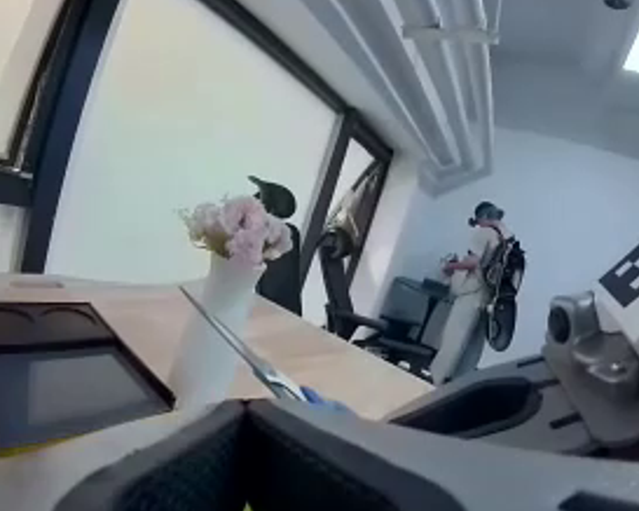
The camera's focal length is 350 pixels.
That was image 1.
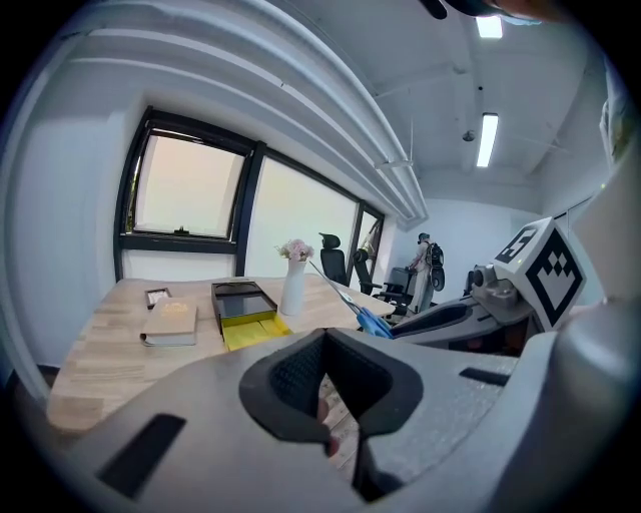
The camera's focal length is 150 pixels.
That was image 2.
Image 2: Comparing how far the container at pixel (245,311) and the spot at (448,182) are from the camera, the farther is the spot at (448,182).
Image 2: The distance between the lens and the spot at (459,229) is 2.6 metres.
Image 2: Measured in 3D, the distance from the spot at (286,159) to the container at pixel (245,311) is 1.4 metres.
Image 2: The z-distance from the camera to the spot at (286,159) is 1.3 metres.
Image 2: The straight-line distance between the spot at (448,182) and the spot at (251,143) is 4.0 metres.
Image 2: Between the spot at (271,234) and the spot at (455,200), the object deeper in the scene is the spot at (455,200).
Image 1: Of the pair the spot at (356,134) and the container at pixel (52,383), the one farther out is the spot at (356,134).
